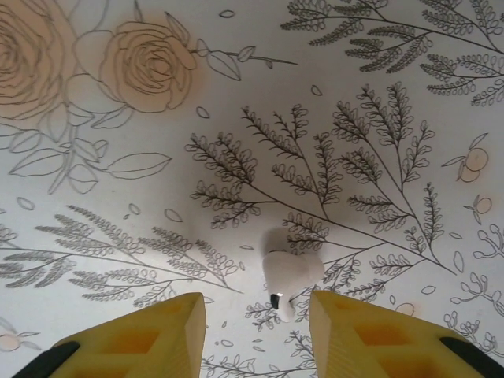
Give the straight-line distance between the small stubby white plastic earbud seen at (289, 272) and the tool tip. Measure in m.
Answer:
0.022
